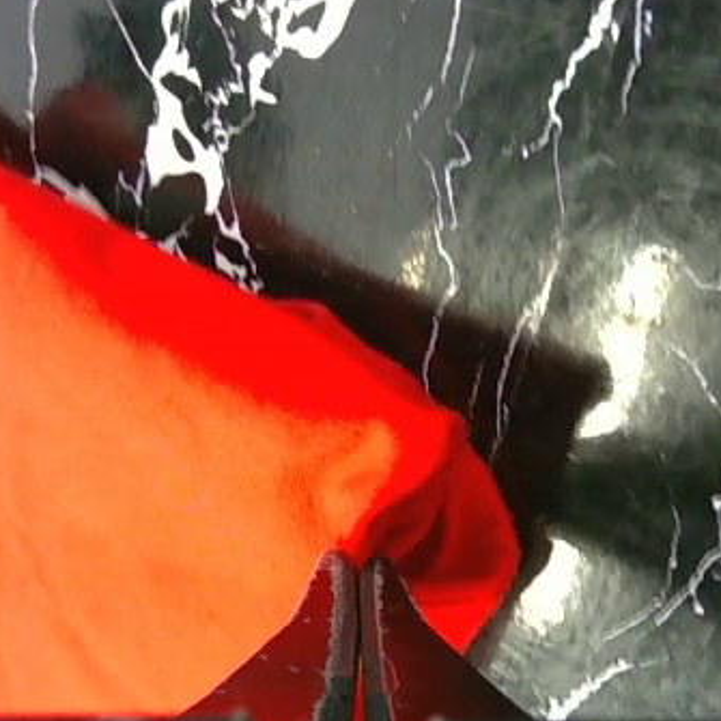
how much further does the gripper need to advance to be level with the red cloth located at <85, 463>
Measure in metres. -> 0.047
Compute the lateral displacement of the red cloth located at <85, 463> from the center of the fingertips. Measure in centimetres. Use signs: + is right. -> -6.5
